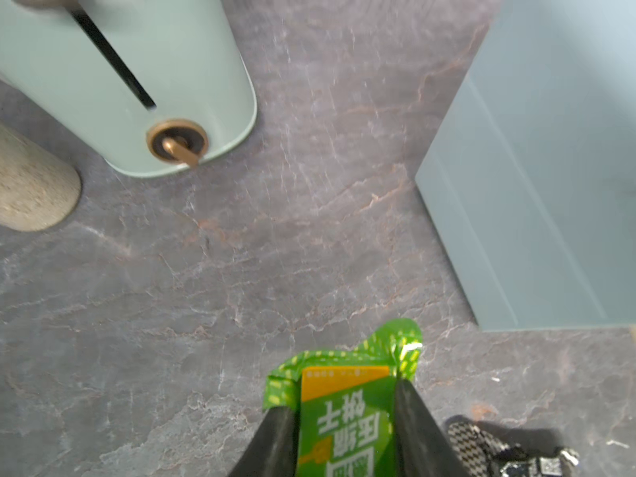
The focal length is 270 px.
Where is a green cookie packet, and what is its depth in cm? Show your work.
Position in the image: (338, 386)
Opposite edges: (264, 397), (393, 397)
Size in the image = 393 - 264 = 129 px
Real size ≈ 4.1 cm
Distance from the camera = focal length * real size / size in the image = 270 * 4.1 / 129 = 8.6 cm
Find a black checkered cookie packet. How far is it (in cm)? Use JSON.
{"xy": [489, 458], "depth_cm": 17.5}
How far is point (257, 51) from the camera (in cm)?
28.9
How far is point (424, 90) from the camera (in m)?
0.281
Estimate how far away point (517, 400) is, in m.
0.197
